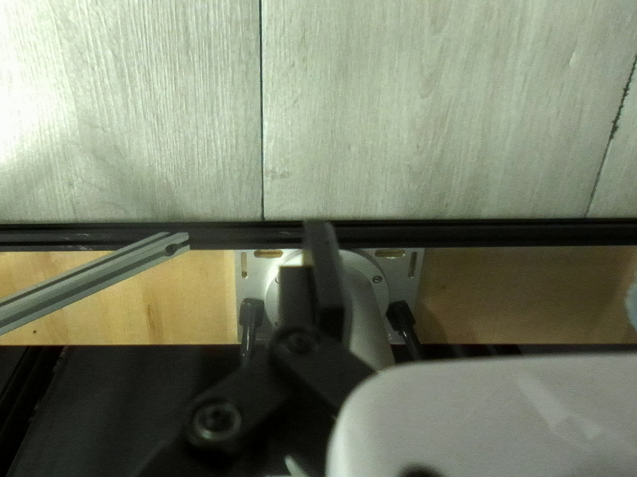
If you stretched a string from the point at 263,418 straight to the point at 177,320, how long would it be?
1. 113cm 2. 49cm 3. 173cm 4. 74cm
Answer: 2. 49cm
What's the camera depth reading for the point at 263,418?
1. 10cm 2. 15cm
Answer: 1. 10cm
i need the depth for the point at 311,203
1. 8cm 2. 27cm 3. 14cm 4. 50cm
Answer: 4. 50cm
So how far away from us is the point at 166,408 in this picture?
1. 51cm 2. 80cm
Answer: 2. 80cm
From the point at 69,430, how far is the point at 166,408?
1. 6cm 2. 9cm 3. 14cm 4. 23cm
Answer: 3. 14cm
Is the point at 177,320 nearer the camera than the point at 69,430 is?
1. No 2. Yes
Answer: 2. Yes
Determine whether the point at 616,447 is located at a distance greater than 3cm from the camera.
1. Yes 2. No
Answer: 1. Yes
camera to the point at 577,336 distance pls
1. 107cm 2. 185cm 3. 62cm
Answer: 3. 62cm
